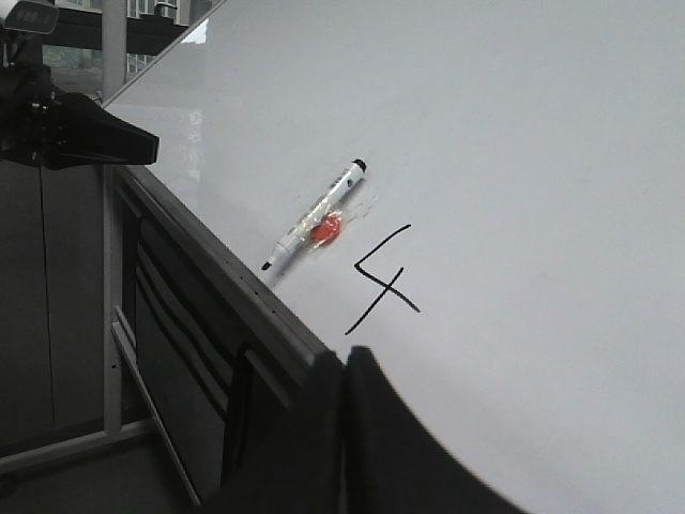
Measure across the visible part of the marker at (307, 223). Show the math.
Actual size ≈ 12.9 cm
Edges: (264, 270), (363, 163)
Size in pixels = √((363 - 264)² + (270 - 163)²) = 146 px
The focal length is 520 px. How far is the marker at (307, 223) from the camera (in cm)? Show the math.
Distance from the camera = focal length · actual size / size in pixels = 520 · 12.9 / 146 = 45.9 cm
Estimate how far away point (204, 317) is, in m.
0.61
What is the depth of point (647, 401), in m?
0.27
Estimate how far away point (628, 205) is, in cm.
33.3
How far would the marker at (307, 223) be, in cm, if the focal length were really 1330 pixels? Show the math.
Distance from the camera = focal length · actual size / size in pixels = 1330 · 12.9 / 146 = 117.5 cm
